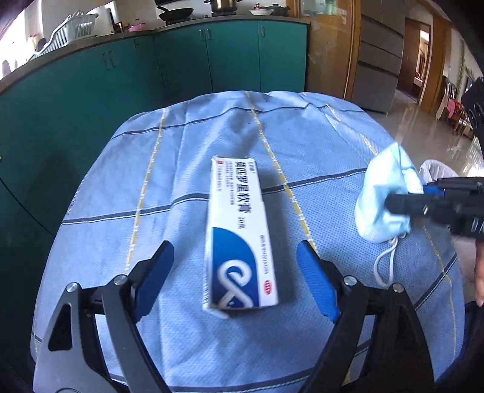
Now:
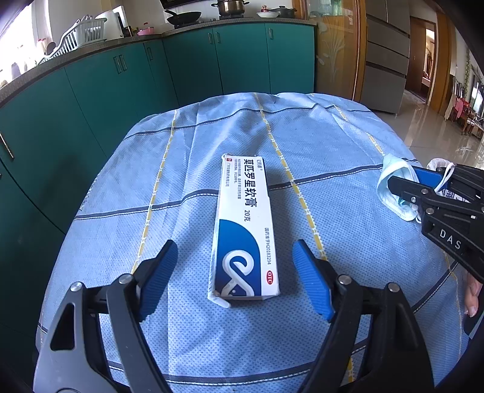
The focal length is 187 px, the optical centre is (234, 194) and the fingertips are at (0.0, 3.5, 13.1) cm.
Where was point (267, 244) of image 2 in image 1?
[264, 252]
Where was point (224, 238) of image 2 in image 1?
[218, 247]
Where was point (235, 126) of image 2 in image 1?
[226, 126]
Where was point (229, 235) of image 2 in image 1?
[224, 243]
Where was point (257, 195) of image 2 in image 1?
[251, 201]
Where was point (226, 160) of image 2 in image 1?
[217, 163]
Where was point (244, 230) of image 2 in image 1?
[239, 239]
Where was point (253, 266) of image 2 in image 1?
[250, 276]
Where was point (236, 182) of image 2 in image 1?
[228, 186]
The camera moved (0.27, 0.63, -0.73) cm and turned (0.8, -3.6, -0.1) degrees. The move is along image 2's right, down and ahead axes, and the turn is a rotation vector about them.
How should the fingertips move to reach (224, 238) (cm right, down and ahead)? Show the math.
In image 1: (218, 247)
Lens distortion: small
Corrected for the turn = (218, 247) rotated by (-0.8, 3.6, 0.1) degrees = (230, 250)
Shift in y = 250 - 238 = 12 px
Pixels from centre = 250 - 194 = 56 px
Depth = (focal length · move down - pixels from centre · move ahead) / shift = (187 · 0.63 - 56 · (-0.73)) / 12 = (117.81 - (-40.88)) / 12 = 158.69 / 12 = 13.2 cm
Right of the camera = (x - centre x) · depth / focal length = (224 - 234) · 13.2 / 187 = -0.7 cm
Down from the camera = (y - centre y) · depth / focal length = (238 - 194) · 13.2 / 187 = 3.1 cm
From the fingertips = (right, down, depth) - fingertips = (-0.7, 3.1, 13.2) - (0.0, 3.5, 13.1) = (-0.7, -0.4, 0.1) cm
Is that point where the fingertips would close? yes
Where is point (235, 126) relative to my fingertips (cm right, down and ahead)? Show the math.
In image 1: (226, 126)
Lens distortion: small
Corrected for the turn = (226, 126) rotated by (-0.8, 3.6, 0.1) degrees = (238, 129)
Shift in x = 238 - 235 = 3 px, too small to triangulate
Estimated depth ≈ 24.9 cm
Right of the camera ≈ 0.1 cm
Down from the camera ≈ -9.5 cm
From the fingertips = (right, down, depth) - fingertips = (0.1, -9.5, 24.9) - (0.0, 3.5, 13.1) = (0.1, -13.0, 11.8) cm
Is that point where the fingertips would close? no
